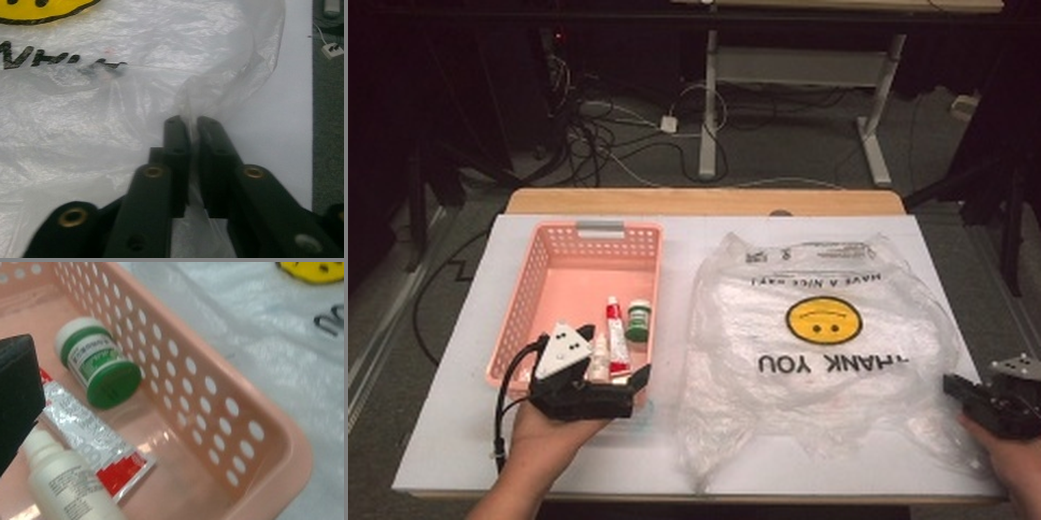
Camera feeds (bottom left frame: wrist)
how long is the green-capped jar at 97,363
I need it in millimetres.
65 millimetres
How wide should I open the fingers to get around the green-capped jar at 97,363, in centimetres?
3.5 centimetres
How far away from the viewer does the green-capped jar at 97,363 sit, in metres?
0.194 metres
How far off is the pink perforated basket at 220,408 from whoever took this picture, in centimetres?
14.8 centimetres
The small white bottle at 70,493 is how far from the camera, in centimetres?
14.8 centimetres
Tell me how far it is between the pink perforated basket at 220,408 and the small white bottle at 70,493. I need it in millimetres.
83 millimetres
